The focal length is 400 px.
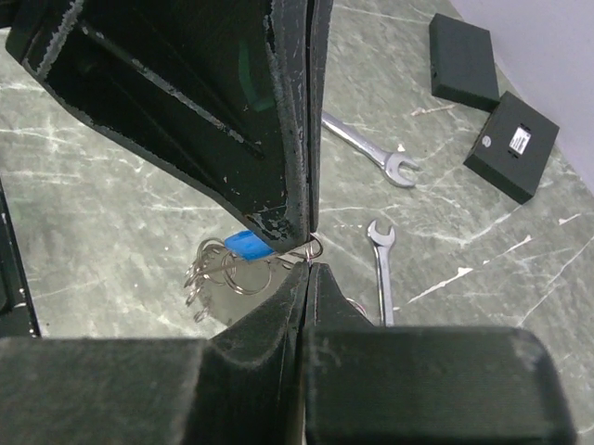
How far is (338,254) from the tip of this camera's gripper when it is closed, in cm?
29.7

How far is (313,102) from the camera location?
104mm

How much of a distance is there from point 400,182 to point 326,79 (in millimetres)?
180

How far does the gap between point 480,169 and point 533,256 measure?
0.133 m

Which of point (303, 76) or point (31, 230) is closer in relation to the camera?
point (303, 76)

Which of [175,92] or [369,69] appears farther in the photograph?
[369,69]

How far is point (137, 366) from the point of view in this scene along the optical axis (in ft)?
0.109

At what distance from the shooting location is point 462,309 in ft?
1.466

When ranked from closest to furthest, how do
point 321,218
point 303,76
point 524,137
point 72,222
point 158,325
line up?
point 303,76 → point 158,325 → point 72,222 → point 321,218 → point 524,137

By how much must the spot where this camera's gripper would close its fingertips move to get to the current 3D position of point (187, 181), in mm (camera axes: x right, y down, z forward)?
(-37, -30, -32)

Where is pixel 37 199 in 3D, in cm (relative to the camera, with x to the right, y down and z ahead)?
(-24.8, -2.2, 40.4)

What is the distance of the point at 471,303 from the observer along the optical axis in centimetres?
45.2

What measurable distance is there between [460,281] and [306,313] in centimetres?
41.7

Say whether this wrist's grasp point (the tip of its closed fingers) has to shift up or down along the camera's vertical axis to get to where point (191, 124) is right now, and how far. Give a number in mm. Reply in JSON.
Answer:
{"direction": "up", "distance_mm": 44}

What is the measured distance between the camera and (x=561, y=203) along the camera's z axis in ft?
1.802

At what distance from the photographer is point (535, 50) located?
59.3 centimetres

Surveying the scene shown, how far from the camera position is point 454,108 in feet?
1.909

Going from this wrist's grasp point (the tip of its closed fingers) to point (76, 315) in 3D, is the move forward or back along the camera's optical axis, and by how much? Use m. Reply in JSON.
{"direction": "forward", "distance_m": 0.219}

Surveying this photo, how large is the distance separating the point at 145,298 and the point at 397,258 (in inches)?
10.55

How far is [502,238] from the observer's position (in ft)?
1.640

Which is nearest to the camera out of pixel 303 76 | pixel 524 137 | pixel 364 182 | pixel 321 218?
pixel 303 76

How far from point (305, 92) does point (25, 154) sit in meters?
0.423

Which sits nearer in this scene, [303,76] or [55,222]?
[303,76]

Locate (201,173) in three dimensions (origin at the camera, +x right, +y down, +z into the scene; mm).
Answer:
(-27, -14, 119)

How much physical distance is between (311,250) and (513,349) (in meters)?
0.388

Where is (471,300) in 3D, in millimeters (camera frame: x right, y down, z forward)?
(204, 91, 454)

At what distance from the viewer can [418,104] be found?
56.8 centimetres
